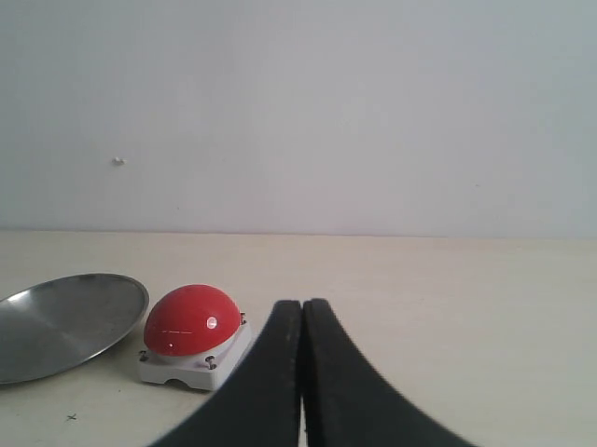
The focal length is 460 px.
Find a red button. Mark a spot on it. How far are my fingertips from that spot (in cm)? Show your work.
Where the fingertips would meet: pixel (302, 334), depth: about 12.0 cm
Red button: pixel (196, 317), depth: about 42.3 cm
Ahead = object depth - fingertip depth = 42.3 - 12.0 = 30.3 cm
Right of the fingertips: about -9.4 cm
Down from the fingertips: about 6.9 cm
Straight-line distance = sqrt(ahead^2 + right^2 + down^2) = sqrt(30.3^2 + (-9.4)^2 + 6.9^2) = 32.5 cm
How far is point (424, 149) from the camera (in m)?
0.65
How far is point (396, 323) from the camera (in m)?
0.50
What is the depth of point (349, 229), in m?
0.72
